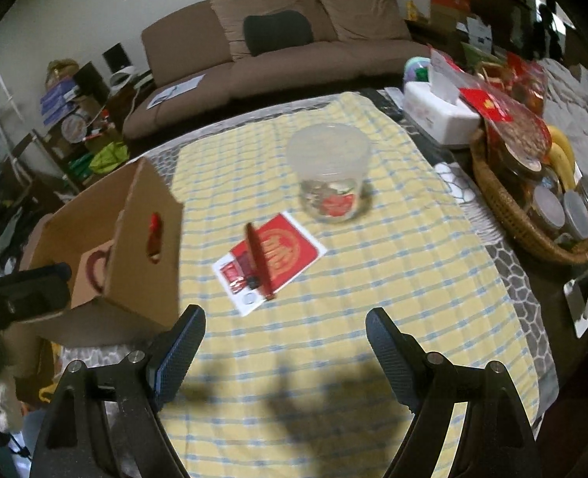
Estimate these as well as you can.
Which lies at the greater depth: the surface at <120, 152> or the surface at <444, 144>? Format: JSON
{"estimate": "surface at <120, 152>"}

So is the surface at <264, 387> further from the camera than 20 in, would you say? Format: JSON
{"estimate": false}

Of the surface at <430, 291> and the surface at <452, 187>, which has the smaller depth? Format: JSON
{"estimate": "surface at <430, 291>"}

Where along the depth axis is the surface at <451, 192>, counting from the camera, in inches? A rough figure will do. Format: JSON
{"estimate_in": 14}

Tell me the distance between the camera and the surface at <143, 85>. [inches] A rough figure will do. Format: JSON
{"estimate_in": 42}

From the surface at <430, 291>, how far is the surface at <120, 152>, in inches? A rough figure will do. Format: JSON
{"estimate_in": 61}

